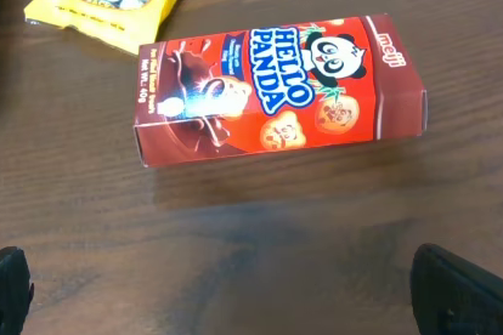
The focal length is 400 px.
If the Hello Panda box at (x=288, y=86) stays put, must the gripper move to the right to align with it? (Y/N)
Y
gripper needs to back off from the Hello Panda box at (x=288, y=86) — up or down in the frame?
down
